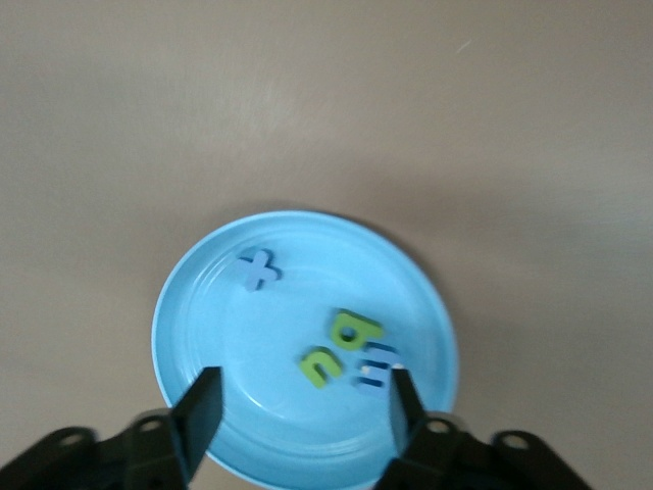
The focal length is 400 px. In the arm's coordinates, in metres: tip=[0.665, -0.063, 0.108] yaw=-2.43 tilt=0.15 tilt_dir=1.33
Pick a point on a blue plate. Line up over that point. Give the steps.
Blue plate: pixel (352, 342)
Spot straight below the gripper: (333, 315)
Error right in the picture ≈ 0.013 m
Error up in the picture ≈ -0.017 m
Picture right, in the arm's axes = (cos(yaw), sin(yaw)) = (cos(-2.43), sin(-2.43)) = (-0.757, -0.653)
Picture up, in the arm's axes = (-sin(yaw), cos(yaw)) = (0.653, -0.757)
Move = error right × picture right + error up × picture up = 0.013 × (-0.757, -0.653) + (-0.017) × (0.653, -0.757) = (-0.021, 0.004) m
Target = tip + move = (0.665, -0.063) + (-0.021, 0.004) = (0.644, -0.059) m
Length of the move = √((-0.021)² + 0.004²) = 0.021 m
Lined up before moving (within 0.02 m)? 0.021 ≥ 0.02, so no
